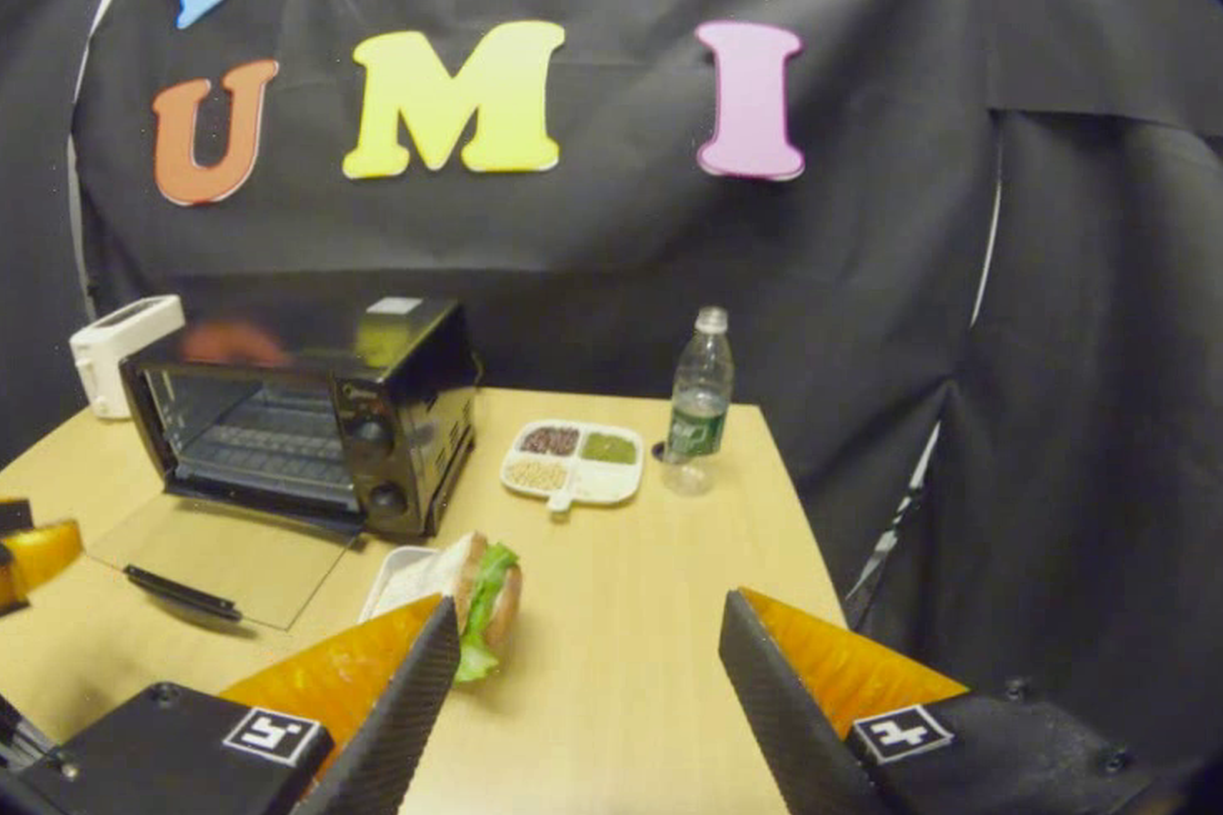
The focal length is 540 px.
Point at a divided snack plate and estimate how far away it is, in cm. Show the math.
Pixel: (546, 468)
Endpoints: (503, 461), (641, 472)
Span in pixels = sqrt((641 - 503)^2 + (472 - 461)^2) = 138 px
True span: about 16.0 cm
Distance from the camera = focal length * true span / span in pixels = 540 * 16.0 / 138 = 62.6 cm
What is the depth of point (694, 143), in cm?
66.5
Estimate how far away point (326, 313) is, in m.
0.56
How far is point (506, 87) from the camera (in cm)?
66.8
